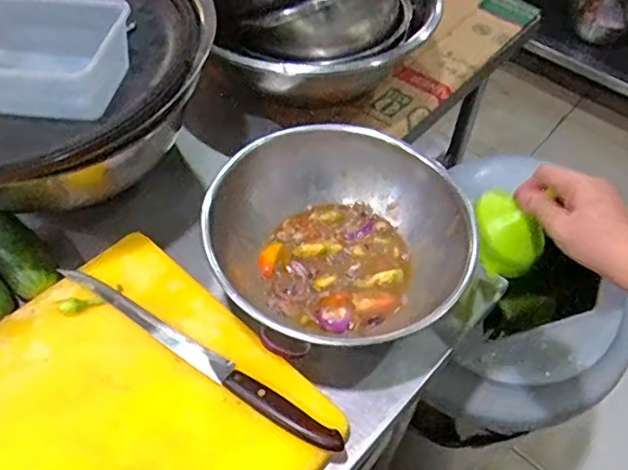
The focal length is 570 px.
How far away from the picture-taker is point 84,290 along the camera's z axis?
0.565 m

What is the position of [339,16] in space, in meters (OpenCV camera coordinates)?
(0.035, -0.299, 0.775)

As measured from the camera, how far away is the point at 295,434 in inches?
19.15

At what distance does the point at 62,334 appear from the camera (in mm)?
543

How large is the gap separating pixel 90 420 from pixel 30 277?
6.25 inches

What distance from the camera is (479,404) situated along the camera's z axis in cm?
82.9

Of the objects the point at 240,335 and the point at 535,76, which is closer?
the point at 240,335

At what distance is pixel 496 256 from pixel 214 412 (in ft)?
1.017

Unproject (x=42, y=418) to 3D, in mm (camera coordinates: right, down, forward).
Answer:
(-238, 161, 510)

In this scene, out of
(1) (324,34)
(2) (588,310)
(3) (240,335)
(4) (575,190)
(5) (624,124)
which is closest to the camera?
(4) (575,190)

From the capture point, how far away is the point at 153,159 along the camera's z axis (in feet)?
2.263

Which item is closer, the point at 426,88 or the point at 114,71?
the point at 114,71

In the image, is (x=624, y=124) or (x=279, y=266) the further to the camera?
(x=624, y=124)

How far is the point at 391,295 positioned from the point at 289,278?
0.108 metres

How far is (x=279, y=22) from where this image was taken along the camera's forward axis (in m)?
0.776

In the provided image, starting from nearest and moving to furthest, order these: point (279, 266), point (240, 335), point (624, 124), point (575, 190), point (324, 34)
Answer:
point (575, 190), point (240, 335), point (279, 266), point (324, 34), point (624, 124)

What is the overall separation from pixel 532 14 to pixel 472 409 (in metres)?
0.742

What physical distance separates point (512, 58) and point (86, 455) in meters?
2.564

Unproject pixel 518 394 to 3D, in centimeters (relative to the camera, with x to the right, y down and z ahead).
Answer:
(29.8, 23.4, 81.9)

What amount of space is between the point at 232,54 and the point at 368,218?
0.271m

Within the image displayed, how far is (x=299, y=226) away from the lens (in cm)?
63.9

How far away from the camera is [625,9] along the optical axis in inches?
84.88

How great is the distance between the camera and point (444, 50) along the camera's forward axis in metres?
0.998
